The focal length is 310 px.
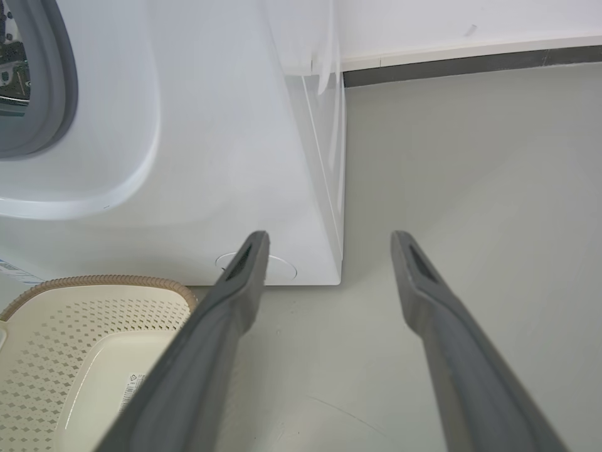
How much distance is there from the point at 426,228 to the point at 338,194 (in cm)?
16.9

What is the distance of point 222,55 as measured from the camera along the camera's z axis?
193mm

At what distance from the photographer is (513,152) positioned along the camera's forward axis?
57.2 cm

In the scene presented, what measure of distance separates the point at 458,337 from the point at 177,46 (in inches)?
8.45

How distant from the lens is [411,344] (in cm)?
42.1

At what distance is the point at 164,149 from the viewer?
10.40 inches

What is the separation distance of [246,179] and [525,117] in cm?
65.3

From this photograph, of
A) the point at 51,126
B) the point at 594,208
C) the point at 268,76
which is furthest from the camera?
the point at 594,208

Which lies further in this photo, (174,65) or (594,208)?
(594,208)

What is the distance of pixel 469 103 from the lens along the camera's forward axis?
67.8 centimetres

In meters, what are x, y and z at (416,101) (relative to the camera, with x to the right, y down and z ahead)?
(0.278, -0.303, 0.723)

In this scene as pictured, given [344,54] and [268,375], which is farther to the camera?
[344,54]

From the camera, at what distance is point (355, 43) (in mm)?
729

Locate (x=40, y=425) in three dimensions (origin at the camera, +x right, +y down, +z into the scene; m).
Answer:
(-0.365, 0.279, 0.437)

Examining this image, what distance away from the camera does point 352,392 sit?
0.41 meters

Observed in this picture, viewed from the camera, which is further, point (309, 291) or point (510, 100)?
point (510, 100)

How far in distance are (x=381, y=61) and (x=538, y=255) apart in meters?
0.57

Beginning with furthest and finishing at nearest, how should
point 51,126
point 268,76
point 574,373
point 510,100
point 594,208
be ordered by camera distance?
point 510,100
point 594,208
point 574,373
point 51,126
point 268,76

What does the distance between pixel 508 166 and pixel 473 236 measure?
181mm

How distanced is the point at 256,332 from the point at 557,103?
30.46 inches

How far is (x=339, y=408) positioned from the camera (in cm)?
39.8

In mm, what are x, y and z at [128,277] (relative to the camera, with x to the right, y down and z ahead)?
(-216, 64, 399)

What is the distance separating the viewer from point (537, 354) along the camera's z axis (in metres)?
0.37
